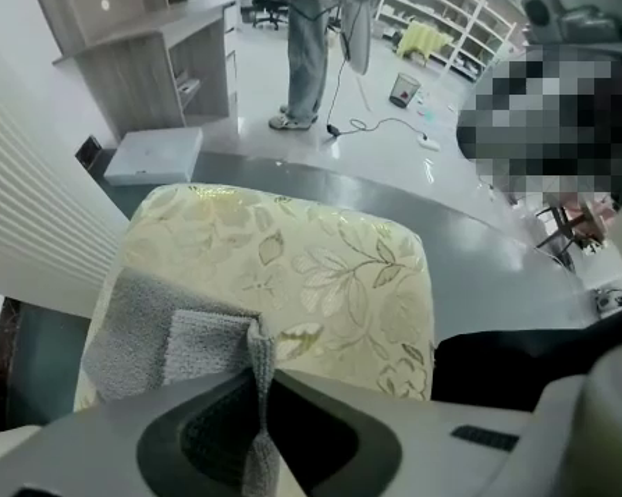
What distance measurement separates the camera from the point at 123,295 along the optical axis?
0.328 ft

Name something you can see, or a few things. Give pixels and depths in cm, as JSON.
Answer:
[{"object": "cream floral cushioned seat", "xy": [326, 267], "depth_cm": 13.6}, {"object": "grey terry cloth", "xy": [166, 345], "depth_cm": 9.5}]

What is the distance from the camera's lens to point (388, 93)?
6.470 feet

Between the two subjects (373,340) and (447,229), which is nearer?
(373,340)

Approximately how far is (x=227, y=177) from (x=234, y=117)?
907mm

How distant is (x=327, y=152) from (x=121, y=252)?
4.420 ft

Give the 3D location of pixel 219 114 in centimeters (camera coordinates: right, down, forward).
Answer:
(-57.3, -92.9, 122.5)

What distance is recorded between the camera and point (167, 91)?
54.4 cm

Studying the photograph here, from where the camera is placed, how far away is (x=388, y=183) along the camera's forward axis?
4.292ft

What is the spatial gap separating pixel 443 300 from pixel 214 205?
760 millimetres

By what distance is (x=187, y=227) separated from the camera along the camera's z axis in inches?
4.85

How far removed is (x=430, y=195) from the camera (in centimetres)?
137.8

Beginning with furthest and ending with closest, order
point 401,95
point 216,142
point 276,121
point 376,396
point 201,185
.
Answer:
point 401,95, point 276,121, point 216,142, point 201,185, point 376,396

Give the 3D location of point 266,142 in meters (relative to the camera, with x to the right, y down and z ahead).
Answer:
(-0.247, -0.650, 1.206)

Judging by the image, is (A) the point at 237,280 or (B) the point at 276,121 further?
(B) the point at 276,121

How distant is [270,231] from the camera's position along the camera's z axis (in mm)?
137

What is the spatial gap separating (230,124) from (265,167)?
0.806m

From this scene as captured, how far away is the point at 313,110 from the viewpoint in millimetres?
1274
